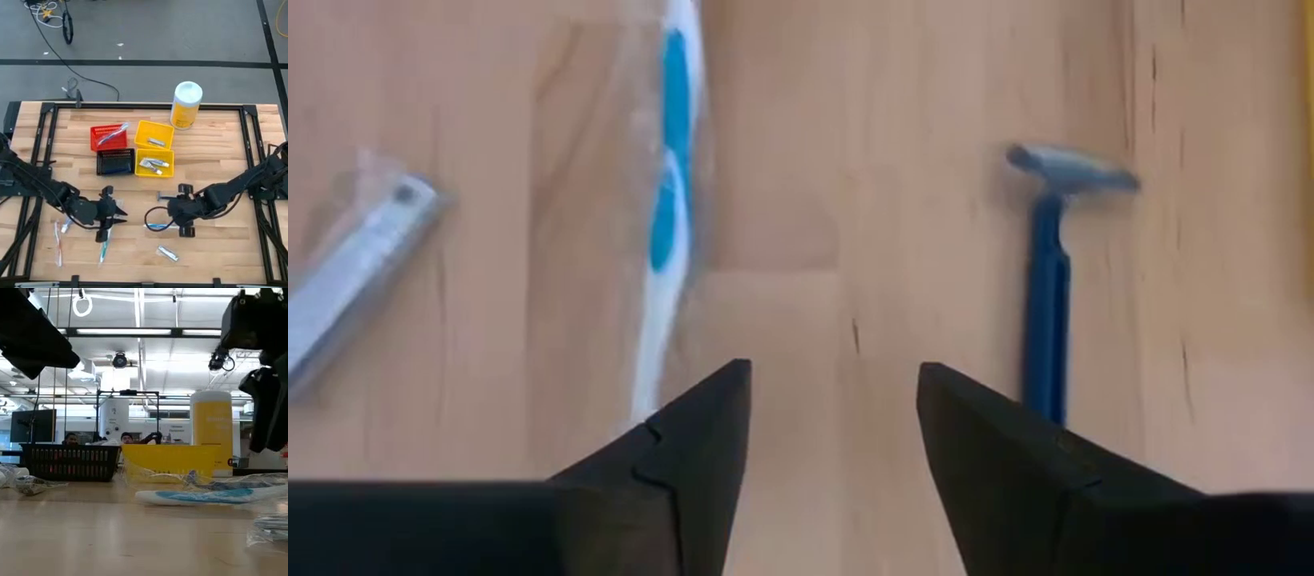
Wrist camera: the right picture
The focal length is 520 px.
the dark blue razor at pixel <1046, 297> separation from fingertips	7.6 cm
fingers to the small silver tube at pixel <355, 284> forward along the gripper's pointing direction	3.8 cm
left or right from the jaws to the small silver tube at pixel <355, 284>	Left
